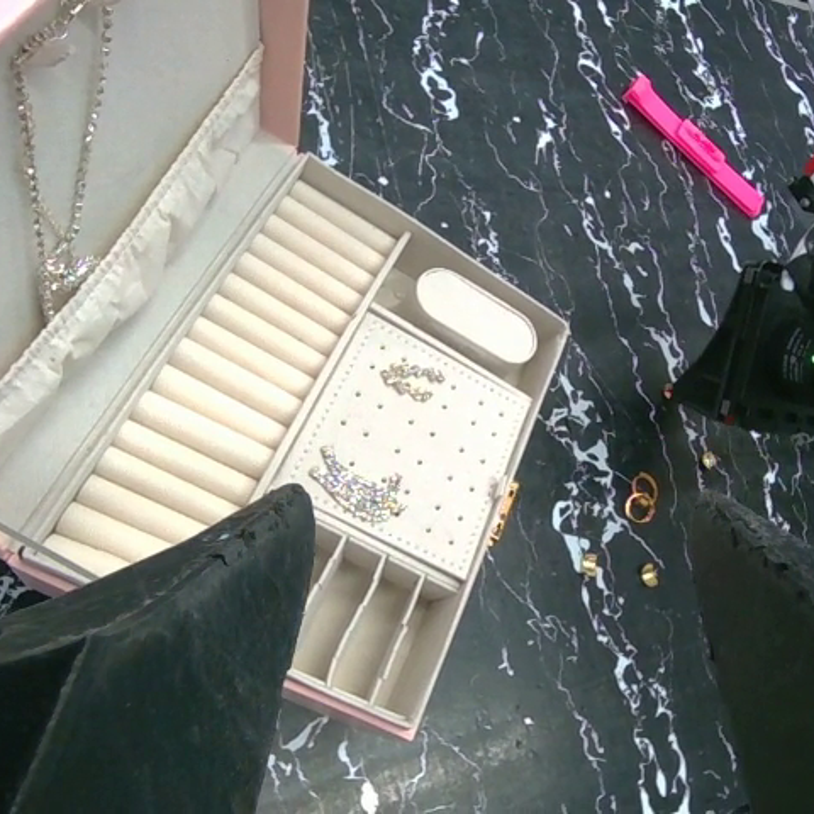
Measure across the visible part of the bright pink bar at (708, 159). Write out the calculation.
Actual size ~ 16.0 cm
Opposite edges: (631, 86), (761, 210)
Size in pixels = sqrt((761 - 631)**2 + (210 - 86)**2) = 180 px
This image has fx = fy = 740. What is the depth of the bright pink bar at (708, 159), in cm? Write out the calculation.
Depth = focal length * actual size / size in pixels = 740 * 16.0 / 180 = 65.8 cm
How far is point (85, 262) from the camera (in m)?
0.254
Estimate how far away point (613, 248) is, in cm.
56.4
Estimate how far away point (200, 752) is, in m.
0.094
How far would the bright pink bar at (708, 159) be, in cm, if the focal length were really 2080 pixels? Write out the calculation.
Depth = focal length * actual size / size in pixels = 2080 * 16.0 / 180 = 184.9 cm
